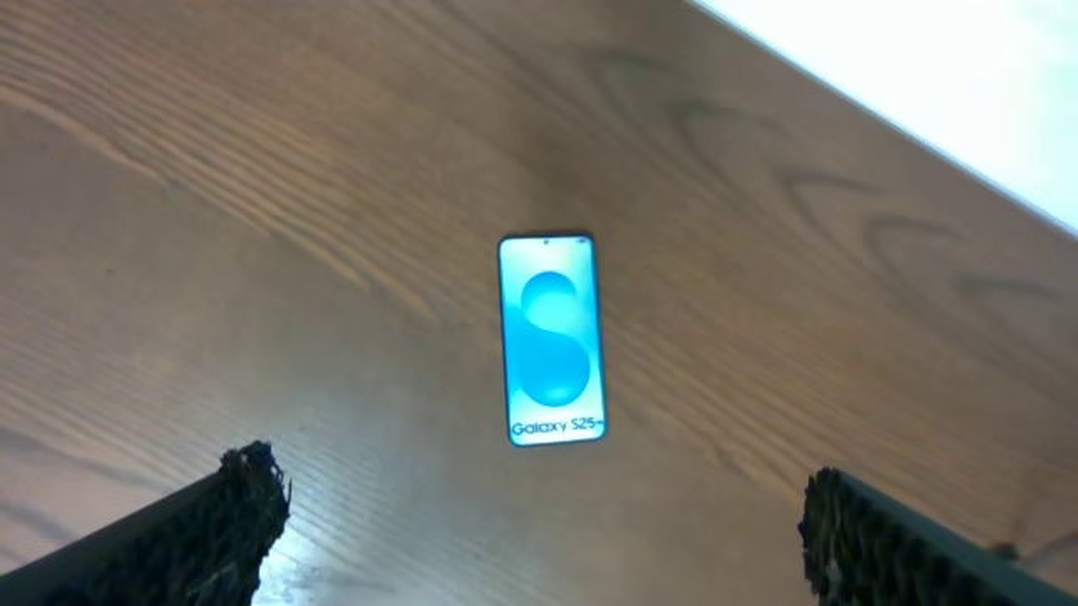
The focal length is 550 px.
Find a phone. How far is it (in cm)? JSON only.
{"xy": [551, 335], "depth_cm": 41.9}
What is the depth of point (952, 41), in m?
0.395
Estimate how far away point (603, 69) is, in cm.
45.7
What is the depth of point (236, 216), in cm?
39.5
